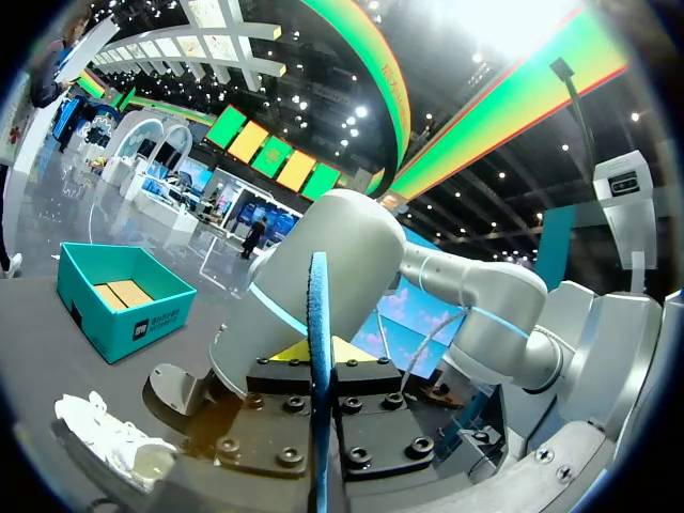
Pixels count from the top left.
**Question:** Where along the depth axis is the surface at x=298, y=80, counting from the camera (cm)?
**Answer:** 459.7cm

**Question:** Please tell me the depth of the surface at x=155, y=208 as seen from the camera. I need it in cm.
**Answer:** 383.7cm

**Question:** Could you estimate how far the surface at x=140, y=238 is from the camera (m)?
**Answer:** 2.712m

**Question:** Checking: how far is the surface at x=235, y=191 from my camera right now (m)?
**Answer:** 6.710m

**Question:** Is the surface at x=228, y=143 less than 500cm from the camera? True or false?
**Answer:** false

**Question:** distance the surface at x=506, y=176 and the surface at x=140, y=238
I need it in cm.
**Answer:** 785.6cm

